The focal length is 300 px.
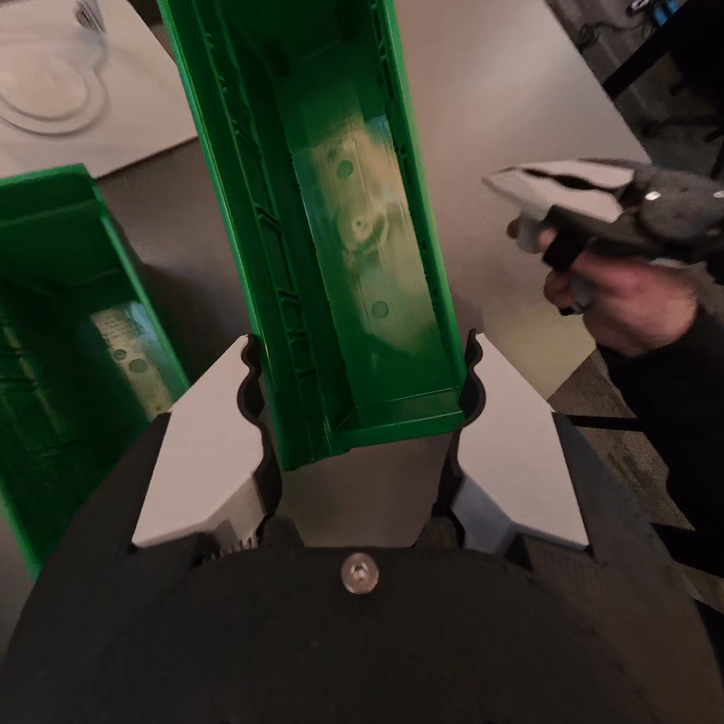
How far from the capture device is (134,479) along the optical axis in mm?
68

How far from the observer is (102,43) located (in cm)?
28.3

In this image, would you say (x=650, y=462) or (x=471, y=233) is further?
(x=650, y=462)

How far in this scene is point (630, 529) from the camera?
2.31 inches

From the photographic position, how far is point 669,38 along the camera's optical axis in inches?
41.76

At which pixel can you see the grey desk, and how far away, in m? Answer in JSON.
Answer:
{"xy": [490, 98], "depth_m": 0.409}

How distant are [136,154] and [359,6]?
0.756 ft

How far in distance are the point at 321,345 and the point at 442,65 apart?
442 mm

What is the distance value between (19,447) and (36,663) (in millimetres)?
194

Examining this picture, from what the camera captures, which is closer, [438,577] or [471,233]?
[438,577]

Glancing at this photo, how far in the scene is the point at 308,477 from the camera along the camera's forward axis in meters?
0.29

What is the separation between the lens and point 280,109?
8.65 inches

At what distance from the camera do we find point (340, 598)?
0.05 m

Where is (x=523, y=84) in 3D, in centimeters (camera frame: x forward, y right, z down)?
(42.8, 22.8, -39.1)

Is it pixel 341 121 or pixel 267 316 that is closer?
pixel 267 316

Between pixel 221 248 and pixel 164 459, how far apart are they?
273 mm

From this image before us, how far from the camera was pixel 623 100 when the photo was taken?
5.166 feet

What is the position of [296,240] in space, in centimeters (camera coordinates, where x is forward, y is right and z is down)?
(20.0, -4.3, -8.0)
